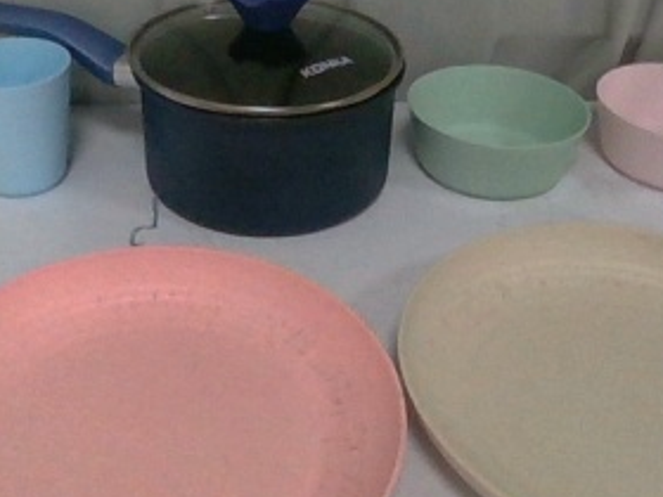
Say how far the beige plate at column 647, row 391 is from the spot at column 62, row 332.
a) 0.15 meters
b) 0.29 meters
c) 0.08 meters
b
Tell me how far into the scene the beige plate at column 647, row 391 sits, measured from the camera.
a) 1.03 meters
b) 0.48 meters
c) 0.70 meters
b
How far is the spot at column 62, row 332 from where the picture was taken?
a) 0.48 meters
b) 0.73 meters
a
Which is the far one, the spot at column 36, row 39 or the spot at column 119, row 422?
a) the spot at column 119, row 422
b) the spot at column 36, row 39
b
